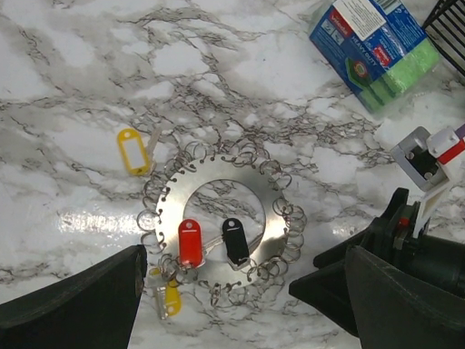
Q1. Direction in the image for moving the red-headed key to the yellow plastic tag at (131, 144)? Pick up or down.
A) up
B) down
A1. A) up

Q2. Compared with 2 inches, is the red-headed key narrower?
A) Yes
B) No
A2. A) Yes

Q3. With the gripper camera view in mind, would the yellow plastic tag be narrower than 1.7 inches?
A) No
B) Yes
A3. B) Yes

